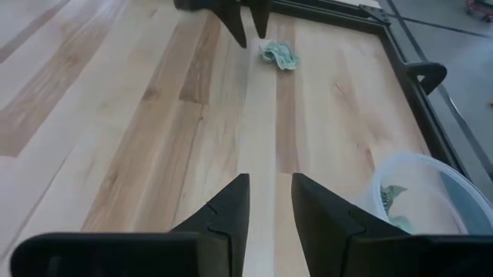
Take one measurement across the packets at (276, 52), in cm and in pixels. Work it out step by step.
True size ≈ 6.1 cm
Endpoints: (265, 46), (296, 64)
Apparent size = √((296 − 265)² + (64 − 46)²) = 36 px
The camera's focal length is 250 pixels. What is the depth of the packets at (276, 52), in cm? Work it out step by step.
Depth = focal length × true size / apparent size = 250 × 6.1 / 36 = 42.4 cm
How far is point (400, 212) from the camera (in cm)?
24.6
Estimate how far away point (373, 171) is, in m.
0.309
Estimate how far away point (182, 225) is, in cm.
6.4
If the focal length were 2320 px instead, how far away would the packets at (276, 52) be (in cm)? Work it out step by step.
Depth = focal length × true size / apparent size = 2320 × 6.1 / 36 = 393.1 cm
